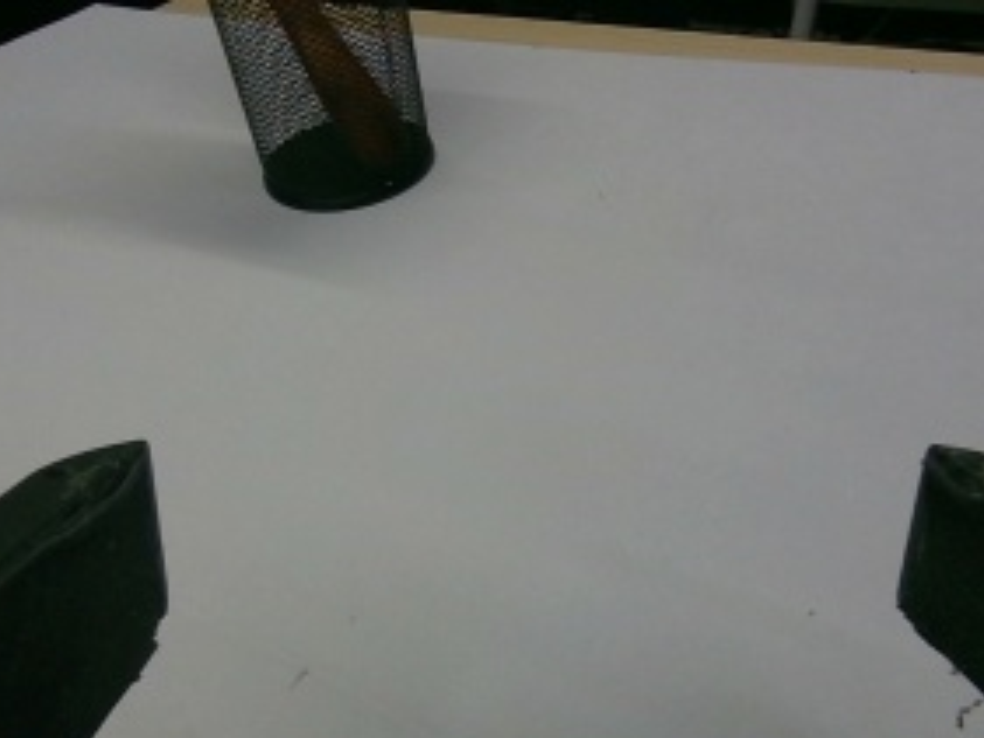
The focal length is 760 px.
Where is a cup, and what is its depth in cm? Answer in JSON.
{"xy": [320, 57], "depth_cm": 29.6}
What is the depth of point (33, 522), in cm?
6.6
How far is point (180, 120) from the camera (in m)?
0.432
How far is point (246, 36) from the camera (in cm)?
29.5
